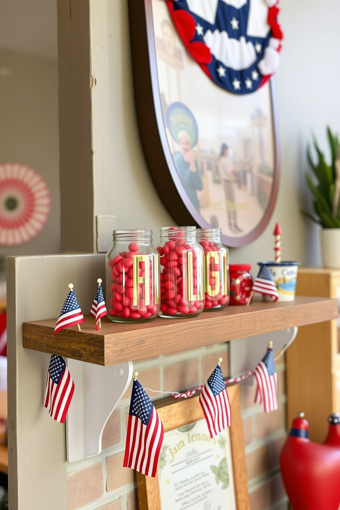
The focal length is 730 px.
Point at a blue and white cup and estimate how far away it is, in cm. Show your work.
Position in the image: (283, 279)
Endpoints: (280, 262), (287, 300)
Apparent size = √((287 − 280)² + (300 − 262)²) = 39 px
Actual size ≈ 7.1 cm
Depth = focal length × actual size / apparent size = 730 × 7.1 / 39 = 132.9 cm
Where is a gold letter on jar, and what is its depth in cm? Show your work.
Position in the image: (141, 278)
Endpoints: (141, 255), (146, 305)
Apparent size = √((146 − 141)² + (305 − 255)²) = 50 px
Actual size ≈ 7.3 cm
Depth = focal length × actual size / apparent size = 730 × 7.3 / 50 = 106.6 cm
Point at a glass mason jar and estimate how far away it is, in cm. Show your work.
Position in the image: (132, 277)
Endpoints: (132, 230), (132, 322)
Apparent size = 322 − 230 = 92 px
Actual size ≈ 13.4 cm
Depth = focal length × actual size / apparent size = 730 × 13.4 / 92 = 106.3 cm
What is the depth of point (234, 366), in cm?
144.2
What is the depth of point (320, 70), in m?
1.78
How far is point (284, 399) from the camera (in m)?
1.60
